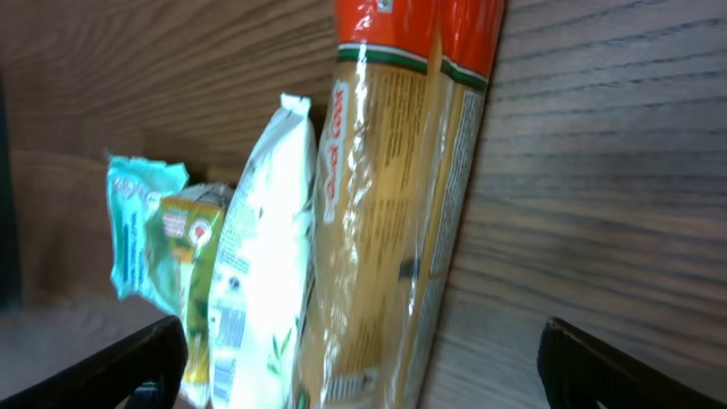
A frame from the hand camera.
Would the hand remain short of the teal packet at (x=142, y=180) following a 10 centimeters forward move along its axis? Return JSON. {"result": true}
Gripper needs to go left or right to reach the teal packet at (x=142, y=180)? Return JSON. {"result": "left"}
